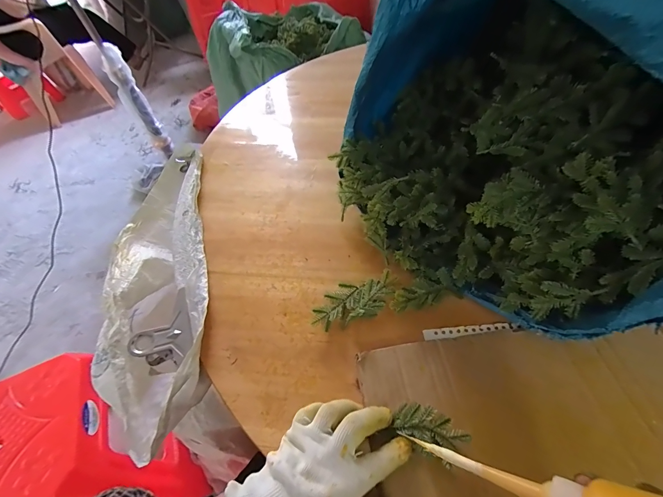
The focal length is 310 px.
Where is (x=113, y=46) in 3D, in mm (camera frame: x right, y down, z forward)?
(-946, -880, 1339)

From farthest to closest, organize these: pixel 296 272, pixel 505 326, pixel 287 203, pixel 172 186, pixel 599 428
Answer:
pixel 172 186 → pixel 287 203 → pixel 296 272 → pixel 505 326 → pixel 599 428

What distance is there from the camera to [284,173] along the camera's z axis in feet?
1.80

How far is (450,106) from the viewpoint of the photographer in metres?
0.43

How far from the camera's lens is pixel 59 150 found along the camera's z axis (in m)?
1.96

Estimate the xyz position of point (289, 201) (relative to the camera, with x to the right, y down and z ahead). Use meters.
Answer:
(-0.068, -0.078, 0.504)

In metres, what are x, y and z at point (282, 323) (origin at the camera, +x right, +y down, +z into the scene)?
(-0.059, 0.090, 0.371)

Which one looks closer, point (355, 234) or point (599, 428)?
point (599, 428)

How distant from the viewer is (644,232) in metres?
0.26

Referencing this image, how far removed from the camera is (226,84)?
3.654 feet

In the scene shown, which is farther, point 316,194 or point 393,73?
point 316,194

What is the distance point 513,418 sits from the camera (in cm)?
28.9

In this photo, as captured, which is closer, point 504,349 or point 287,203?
point 504,349

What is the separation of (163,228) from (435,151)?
482 millimetres

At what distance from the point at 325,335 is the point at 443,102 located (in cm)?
35.8

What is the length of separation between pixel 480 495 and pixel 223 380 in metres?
0.26

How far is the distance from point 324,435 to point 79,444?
609 millimetres

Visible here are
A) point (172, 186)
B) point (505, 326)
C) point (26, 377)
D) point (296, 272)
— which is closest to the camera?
point (505, 326)

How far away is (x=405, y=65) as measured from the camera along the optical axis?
43.3cm

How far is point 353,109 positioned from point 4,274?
72.13 inches

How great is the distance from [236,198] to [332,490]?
0.42m

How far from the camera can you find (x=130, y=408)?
1.060ft

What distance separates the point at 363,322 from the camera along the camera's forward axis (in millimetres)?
365
